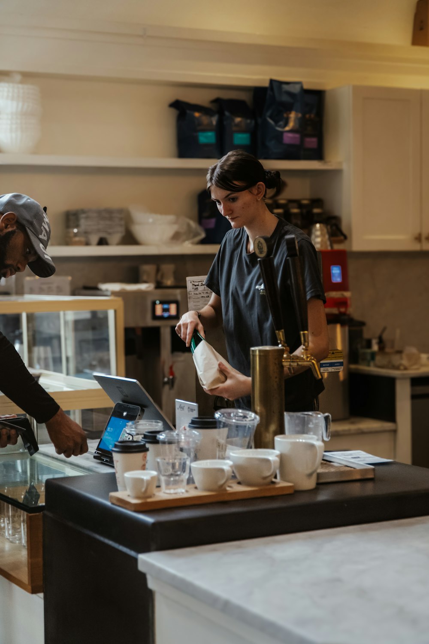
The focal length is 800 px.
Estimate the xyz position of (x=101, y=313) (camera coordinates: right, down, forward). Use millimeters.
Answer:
(-482, -38, 3441)

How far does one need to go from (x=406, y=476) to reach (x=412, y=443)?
2.77 m

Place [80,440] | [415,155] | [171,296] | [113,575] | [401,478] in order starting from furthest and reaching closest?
[415,155] > [171,296] > [80,440] > [401,478] > [113,575]

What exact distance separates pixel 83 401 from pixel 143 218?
1.42 m

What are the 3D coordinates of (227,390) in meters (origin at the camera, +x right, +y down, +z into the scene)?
(0.03, 0.16, 1.88)

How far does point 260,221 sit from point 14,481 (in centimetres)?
97

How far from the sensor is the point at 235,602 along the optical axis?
3.63ft

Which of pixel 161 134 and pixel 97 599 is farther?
pixel 161 134

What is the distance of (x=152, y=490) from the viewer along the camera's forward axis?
1459mm

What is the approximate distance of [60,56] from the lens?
417 centimetres

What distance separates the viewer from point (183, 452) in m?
1.57

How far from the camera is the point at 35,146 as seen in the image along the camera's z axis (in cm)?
422

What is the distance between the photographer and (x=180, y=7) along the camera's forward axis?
15.0 ft

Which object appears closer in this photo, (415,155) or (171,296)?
(171,296)

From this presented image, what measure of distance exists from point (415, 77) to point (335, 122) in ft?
2.45

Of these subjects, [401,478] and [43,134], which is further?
[43,134]

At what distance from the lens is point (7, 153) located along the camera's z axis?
405 cm

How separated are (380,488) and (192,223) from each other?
303 centimetres

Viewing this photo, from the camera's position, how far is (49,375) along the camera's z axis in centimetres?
344

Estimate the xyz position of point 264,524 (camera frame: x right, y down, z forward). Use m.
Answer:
(0.09, 0.36, 1.44)

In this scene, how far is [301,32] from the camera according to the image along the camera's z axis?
4863 millimetres

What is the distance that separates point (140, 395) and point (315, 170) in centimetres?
323

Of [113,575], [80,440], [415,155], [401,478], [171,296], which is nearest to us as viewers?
[113,575]
